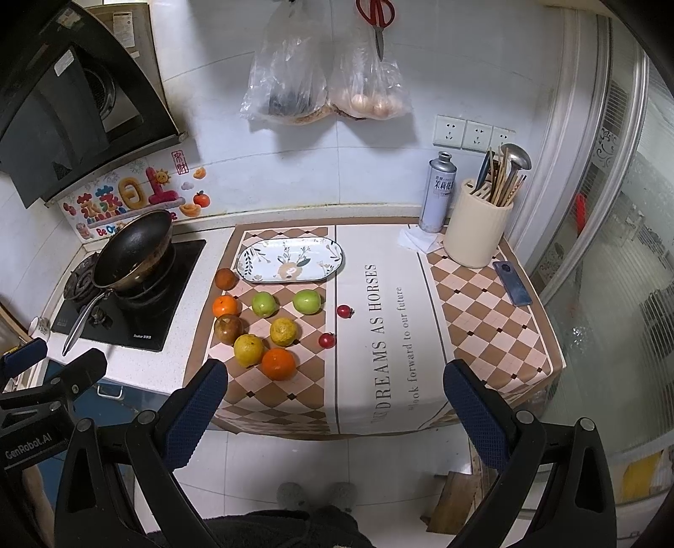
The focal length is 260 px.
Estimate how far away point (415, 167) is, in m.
0.675
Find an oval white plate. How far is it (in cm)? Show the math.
Pixel: (284, 259)
Edge pixels: (237, 262), (342, 257)
Span in pixels = √((342 - 237)² + (262 - 257)²) = 105 px
Physical span ≈ 28.3 cm
Distance from the camera = focal length · physical span / span in pixels = 260 · 28.3 / 105 = 70.1 cm
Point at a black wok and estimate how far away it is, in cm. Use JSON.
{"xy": [134, 252], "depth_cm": 66.2}
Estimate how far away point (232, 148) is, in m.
0.616
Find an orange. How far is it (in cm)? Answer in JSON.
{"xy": [277, 366], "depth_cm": 46.3}
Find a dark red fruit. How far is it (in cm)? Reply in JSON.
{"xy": [326, 341], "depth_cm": 51.9}
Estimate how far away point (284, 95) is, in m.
0.425
